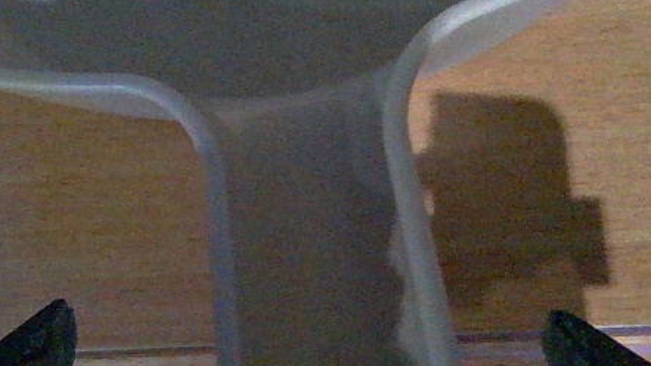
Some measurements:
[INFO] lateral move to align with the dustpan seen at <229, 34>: 1.6 cm to the left
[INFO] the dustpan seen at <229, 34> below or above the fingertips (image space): above
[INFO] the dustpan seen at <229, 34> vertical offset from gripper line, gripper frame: 2.9 cm up
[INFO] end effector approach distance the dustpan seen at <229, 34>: 8.3 cm
